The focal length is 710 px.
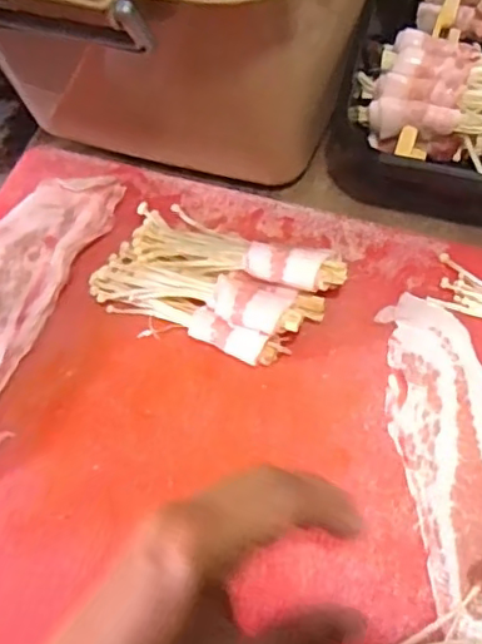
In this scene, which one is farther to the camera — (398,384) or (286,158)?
(286,158)

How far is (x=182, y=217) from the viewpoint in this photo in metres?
0.45

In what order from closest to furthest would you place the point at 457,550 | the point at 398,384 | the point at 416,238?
the point at 457,550 < the point at 398,384 < the point at 416,238

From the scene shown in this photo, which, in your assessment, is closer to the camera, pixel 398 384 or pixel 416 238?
pixel 398 384

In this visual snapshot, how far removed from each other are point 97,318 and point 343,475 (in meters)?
0.17

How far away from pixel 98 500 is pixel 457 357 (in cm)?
20.0

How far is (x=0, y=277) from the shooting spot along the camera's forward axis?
0.44 metres

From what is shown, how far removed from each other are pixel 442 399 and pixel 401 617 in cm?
10.4

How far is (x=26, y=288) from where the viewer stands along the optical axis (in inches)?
17.04

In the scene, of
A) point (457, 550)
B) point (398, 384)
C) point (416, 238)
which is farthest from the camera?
point (416, 238)

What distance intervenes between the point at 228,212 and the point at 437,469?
0.20 metres

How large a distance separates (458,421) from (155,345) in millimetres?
171

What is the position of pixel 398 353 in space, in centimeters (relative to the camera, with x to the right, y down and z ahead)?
(8.7, 1.7, 38.7)

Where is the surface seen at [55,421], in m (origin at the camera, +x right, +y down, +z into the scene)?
(-0.098, 0.052, 0.411)

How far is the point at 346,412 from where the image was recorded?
0.38 meters

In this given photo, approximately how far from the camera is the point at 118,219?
455 millimetres

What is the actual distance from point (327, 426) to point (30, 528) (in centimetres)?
15.7

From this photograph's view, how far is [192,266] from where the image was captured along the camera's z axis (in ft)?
1.36

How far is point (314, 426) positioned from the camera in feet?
1.26

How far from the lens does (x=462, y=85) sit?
41.3 cm

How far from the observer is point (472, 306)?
0.39m

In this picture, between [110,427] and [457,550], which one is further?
[110,427]

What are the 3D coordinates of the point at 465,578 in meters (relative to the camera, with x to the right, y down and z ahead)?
(0.105, 0.117, 0.337)
